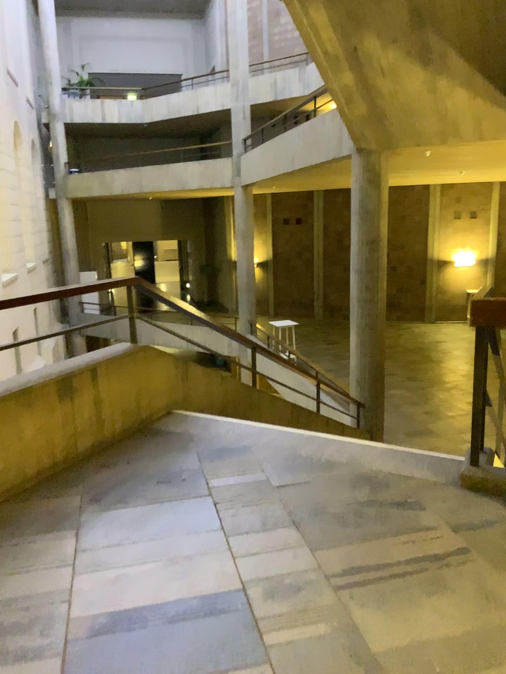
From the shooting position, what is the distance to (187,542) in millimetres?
2301

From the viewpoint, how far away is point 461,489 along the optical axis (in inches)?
105

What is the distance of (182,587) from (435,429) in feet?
6.25

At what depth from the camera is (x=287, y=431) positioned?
3473 mm

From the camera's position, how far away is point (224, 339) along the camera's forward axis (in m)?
4.72

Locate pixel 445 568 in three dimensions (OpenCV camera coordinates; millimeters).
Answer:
(719, 889, 2084)

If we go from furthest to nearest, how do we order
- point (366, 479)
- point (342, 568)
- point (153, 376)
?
point (153, 376), point (366, 479), point (342, 568)

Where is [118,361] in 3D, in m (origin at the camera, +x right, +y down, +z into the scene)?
(-0.82, 0.19, 3.44)

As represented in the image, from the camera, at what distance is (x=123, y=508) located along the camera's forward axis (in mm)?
2584

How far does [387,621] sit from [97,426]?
2.00m

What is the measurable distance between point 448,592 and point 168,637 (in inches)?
38.1

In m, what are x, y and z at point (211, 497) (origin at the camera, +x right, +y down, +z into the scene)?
(-0.20, 0.80, 2.68)

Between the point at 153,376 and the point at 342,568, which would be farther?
the point at 153,376

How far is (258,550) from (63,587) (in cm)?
74

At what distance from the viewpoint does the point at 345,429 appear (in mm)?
3574

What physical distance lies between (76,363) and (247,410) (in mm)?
1350

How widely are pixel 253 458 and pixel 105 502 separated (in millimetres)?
845

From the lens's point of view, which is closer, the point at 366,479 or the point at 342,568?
the point at 342,568

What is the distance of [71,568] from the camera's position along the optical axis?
214 centimetres

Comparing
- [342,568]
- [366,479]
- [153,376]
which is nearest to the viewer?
[342,568]

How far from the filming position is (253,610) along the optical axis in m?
1.89

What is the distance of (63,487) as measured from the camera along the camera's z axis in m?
2.79
